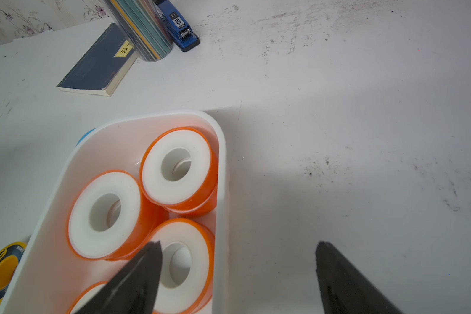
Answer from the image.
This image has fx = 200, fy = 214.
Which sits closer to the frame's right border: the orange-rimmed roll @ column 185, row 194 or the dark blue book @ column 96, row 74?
the orange-rimmed roll
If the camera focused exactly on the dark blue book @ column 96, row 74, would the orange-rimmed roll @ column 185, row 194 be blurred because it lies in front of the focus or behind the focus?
in front of the focus
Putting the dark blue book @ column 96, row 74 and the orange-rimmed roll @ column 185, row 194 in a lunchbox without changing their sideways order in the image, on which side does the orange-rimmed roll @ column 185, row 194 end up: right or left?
right
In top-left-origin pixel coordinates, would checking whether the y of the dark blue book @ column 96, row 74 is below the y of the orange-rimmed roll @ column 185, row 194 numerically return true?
yes
